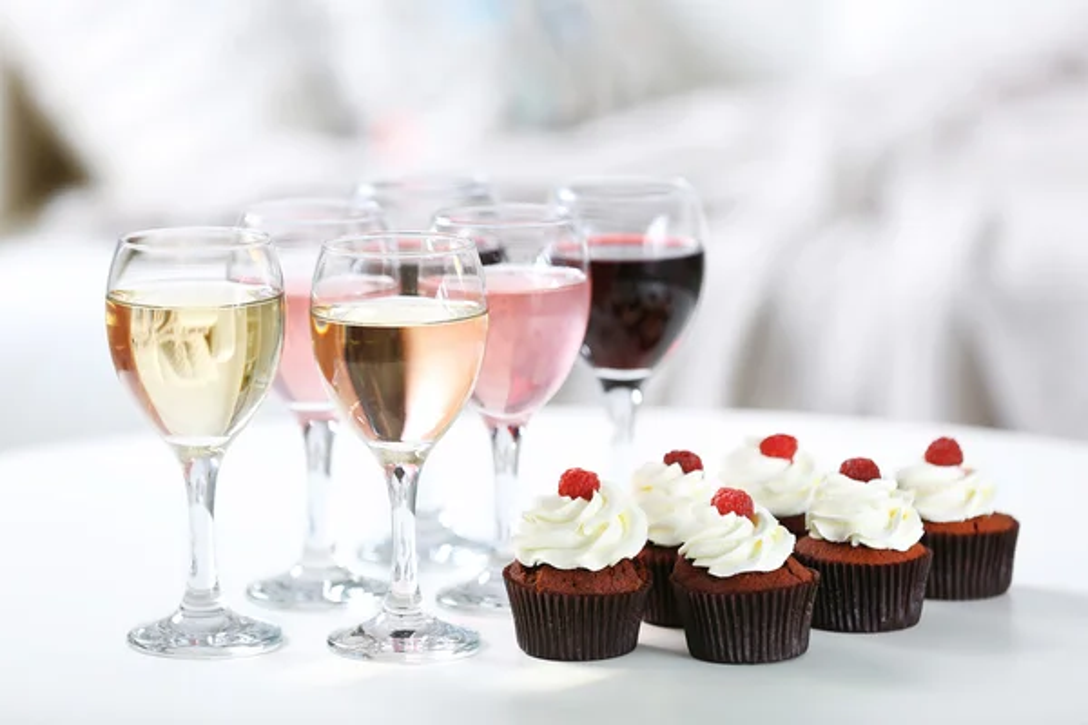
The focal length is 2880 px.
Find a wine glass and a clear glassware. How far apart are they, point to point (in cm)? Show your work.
Wine glass: pixel (399, 396), depth ≈ 117.4 cm
Clear glassware: pixel (196, 394), depth ≈ 118.6 cm
Gap across the image ≈ 8.4 cm
Depth gap = 118.6 - 117.4 = 1.2 cm
Total distance = √(gap across the image² + depth gap²) = √(8.4² + 1.2²) = 8.5 cm
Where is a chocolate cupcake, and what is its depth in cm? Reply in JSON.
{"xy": [579, 573], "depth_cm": 118.9}
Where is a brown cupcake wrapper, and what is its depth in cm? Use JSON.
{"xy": [869, 595], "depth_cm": 120.6}
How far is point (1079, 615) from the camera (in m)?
1.236
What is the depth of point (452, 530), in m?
1.395
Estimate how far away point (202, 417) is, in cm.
119.5
